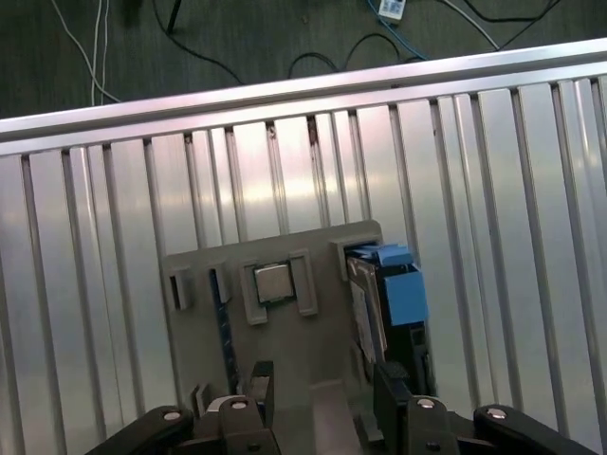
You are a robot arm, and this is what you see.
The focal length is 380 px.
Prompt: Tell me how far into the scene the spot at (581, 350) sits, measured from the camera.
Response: Close to 358 millimeters.

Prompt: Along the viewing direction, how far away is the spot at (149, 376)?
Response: Somewhere near 358 millimeters.

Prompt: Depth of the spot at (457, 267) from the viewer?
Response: 363 millimeters.

